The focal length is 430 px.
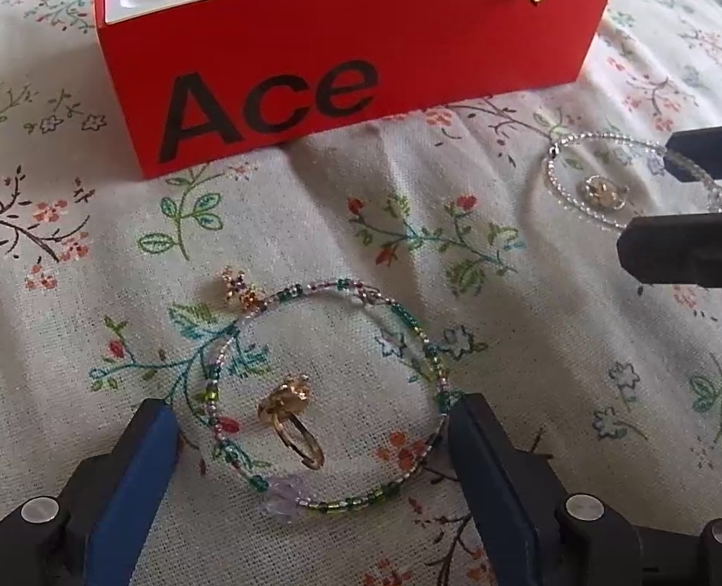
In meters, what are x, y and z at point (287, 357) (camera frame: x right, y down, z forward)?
(-0.018, 0.016, 0.129)

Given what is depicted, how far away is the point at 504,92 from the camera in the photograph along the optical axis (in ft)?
0.61

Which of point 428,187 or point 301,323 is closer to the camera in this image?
point 301,323

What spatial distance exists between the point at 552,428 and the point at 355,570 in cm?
6.0

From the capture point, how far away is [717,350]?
13.1 centimetres

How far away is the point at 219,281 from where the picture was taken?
0.14 metres

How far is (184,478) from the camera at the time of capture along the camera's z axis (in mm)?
109

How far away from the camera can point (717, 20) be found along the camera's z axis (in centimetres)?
27.2

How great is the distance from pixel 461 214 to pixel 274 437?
3.26 inches

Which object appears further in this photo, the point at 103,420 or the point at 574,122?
the point at 574,122

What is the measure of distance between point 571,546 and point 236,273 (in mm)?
106

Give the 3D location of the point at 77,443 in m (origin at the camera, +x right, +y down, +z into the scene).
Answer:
(-0.068, 0.038, 0.108)

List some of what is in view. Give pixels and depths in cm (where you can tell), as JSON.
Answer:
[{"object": "red box", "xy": [317, 70], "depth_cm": 14.3}, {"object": "gold ring", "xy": [288, 409]}, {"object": "multicoloured bead bracelet", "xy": [374, 302]}]

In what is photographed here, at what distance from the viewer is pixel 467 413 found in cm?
10.4

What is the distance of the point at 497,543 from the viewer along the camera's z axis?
7.7 centimetres

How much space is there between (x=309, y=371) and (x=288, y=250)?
0.04 meters

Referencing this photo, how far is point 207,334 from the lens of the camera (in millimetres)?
128

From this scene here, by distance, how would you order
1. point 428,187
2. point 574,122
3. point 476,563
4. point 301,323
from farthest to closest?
point 574,122 → point 428,187 → point 301,323 → point 476,563
